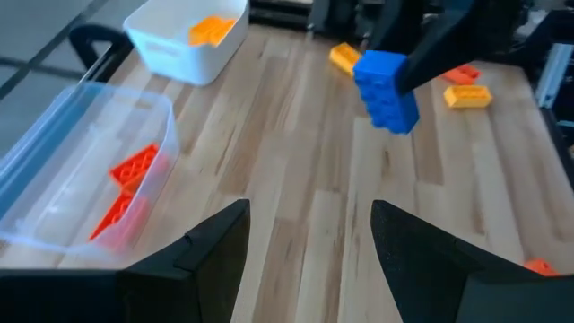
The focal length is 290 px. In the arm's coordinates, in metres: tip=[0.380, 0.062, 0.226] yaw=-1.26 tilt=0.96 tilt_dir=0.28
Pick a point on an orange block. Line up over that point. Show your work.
Orange block: pixel (128, 173)
Where the gripper would land: (290, 311)
Gap right in the image ≈ -0.200 m
Gap up in the image ≈ 0.148 m
Image right, in the arm's axes = (cos(yaw), sin(yaw)) = (cos(-1.26), sin(-1.26)) = (0.306, -0.952)
Image up, in the arm's axes = (-sin(yaw), cos(yaw)) = (0.952, 0.306)
Move = gap right × image right + gap up × image up = -0.200 × (0.306, -0.952) + 0.148 × (0.952, 0.306) = (0.080, 0.236) m
New position = tip + move = (0.380, 0.062) + (0.080, 0.236) = (0.460, 0.298) m
Distance to move = √(0.080² + 0.236²) = 0.249 m
Lined up before the move (within 0.02 m)? 0.249 ≥ 0.02, so no
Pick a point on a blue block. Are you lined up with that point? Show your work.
Blue block: pixel (391, 108)
Where the gripper would land: (290, 311)
Gap right in the image ≈ 0.073 m
Gap up in the image ≈ 0.120 m
Image right, in the arm's axes = (cos(yaw), sin(yaw)) = (cos(-1.26), sin(-1.26)) = (0.306, -0.952)
Image up, in the arm's axes = (-sin(yaw), cos(yaw)) = (0.952, 0.306)
Move = gap right × image right + gap up × image up = 0.073 × (0.306, -0.952) + 0.120 × (0.952, 0.306) = (0.137, -0.033) m
New position = tip + move = (0.380, 0.062) + (0.137, -0.033) = (0.517, 0.029) m
Distance to move = √(0.137² + (-0.033)²) = 0.141 m
Lined up (within 0.02 m)? 0.141 ≥ 0.02, so no
